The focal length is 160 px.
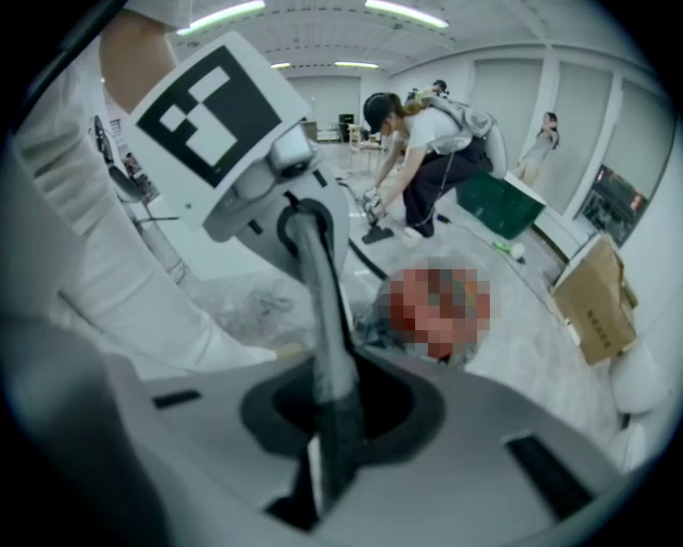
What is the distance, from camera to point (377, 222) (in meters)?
1.30

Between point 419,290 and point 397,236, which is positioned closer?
point 419,290

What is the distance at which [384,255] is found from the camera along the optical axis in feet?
3.39

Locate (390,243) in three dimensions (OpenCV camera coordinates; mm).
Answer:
(316, -181, 1122)

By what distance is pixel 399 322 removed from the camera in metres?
0.31

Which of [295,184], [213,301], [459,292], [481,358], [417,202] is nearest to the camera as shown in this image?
[295,184]

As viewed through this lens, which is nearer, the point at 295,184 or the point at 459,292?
the point at 295,184

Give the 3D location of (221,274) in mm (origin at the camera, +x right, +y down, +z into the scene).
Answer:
(-800, 38, 879)

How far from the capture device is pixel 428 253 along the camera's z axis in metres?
1.05

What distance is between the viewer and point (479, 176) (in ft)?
4.06

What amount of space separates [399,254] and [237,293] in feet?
3.40

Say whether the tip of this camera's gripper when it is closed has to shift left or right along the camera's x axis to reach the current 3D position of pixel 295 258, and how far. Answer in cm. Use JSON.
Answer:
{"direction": "left", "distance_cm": 3.5}

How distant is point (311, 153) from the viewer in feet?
0.26

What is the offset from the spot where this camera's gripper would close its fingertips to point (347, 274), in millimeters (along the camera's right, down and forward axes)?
(15, -19, 826)

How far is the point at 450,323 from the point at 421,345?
74 mm

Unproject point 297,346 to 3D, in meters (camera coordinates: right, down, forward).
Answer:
(-0.201, 0.322, 0.605)

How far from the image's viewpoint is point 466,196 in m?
1.51

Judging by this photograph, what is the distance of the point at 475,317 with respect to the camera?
28.5 centimetres

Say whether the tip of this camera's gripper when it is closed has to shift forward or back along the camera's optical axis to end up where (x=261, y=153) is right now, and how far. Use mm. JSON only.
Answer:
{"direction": "back", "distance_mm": 37}

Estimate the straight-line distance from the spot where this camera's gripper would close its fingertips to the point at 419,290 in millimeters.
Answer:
277

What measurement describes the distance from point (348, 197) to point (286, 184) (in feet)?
5.62

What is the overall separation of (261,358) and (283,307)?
0.32 metres

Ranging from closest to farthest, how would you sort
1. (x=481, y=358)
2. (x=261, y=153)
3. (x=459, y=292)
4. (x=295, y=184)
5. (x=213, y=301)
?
(x=261, y=153), (x=295, y=184), (x=459, y=292), (x=481, y=358), (x=213, y=301)

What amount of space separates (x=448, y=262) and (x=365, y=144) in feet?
6.29

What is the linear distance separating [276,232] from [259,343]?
0.74m

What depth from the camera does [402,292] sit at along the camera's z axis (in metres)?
0.33

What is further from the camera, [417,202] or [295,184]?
[417,202]
